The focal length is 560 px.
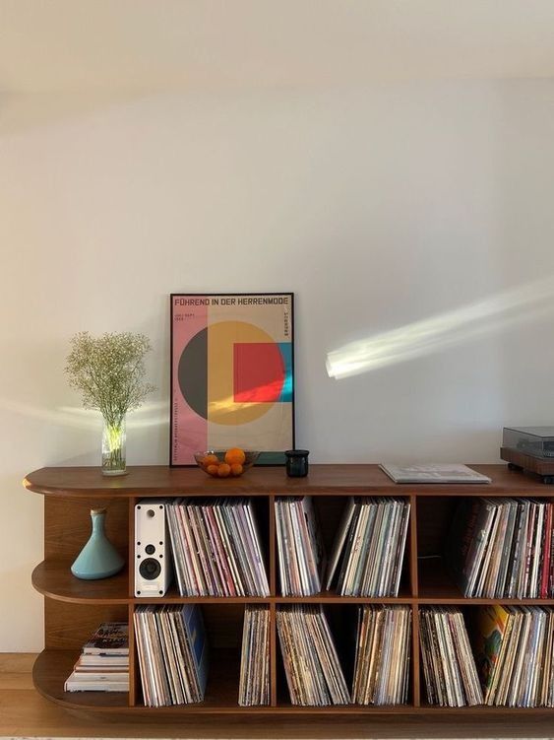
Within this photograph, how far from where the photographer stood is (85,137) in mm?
2141

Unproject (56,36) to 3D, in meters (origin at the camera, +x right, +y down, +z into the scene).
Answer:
(-0.71, -1.08, 1.81)

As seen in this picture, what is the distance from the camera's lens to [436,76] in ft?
6.88

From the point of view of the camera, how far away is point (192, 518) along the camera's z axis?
1.74 metres

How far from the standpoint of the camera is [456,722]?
1.77 m

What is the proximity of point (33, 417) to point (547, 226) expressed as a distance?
207 cm

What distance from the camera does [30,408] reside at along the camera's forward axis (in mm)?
2119

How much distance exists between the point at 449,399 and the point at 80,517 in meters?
1.44

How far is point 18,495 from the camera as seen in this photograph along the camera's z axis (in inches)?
83.4

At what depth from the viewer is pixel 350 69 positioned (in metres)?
2.03

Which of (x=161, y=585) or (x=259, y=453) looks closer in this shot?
(x=161, y=585)

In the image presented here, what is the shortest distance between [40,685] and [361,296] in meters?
1.73

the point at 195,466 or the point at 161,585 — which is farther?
the point at 195,466

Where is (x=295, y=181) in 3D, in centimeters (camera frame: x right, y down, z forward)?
(7, -71, 212)

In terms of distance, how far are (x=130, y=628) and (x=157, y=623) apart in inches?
3.3

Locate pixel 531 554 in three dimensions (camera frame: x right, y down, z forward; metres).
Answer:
(0.77, 0.55, 1.69)

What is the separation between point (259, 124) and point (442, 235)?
0.81 metres

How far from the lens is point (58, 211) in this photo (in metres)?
2.14

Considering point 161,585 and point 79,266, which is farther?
point 79,266

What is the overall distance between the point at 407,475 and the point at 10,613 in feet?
5.15

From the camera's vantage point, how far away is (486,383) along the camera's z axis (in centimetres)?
209
